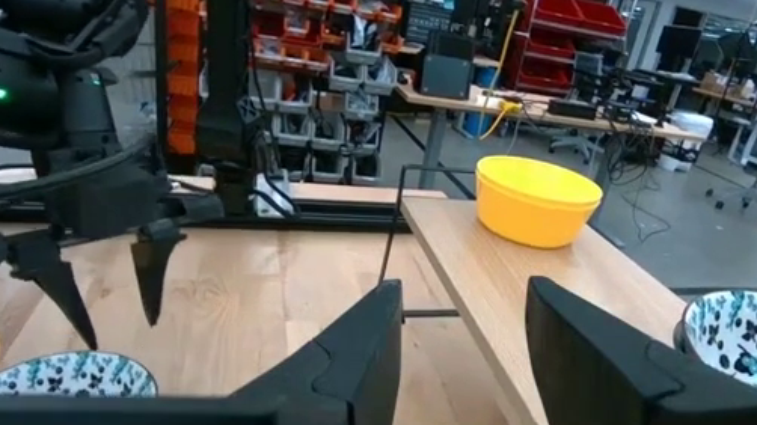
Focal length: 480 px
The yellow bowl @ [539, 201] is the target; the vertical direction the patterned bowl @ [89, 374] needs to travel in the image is up.
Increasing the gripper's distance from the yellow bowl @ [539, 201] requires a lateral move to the left.
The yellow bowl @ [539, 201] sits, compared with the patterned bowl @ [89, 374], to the right in the photo.
